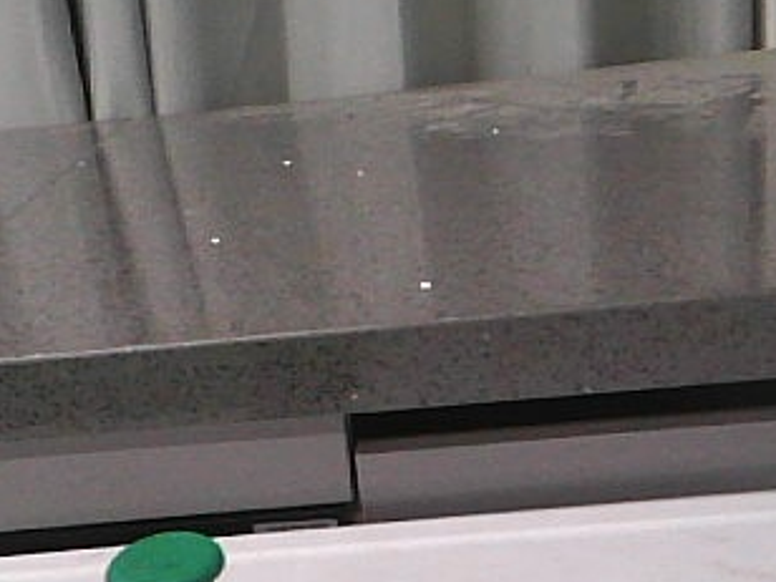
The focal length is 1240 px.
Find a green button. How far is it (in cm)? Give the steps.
Pixel: (165, 570)
Edge pixels: (109, 570), (220, 570)
Size in pixels = 220 - 109 = 111 px
True size ≈ 3.6 cm
Depth = focal length * true size / size in pixels = 1240 * 3.6 / 111 = 40.2 cm
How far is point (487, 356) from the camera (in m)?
0.527
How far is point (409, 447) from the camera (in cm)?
55.9
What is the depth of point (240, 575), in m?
0.537
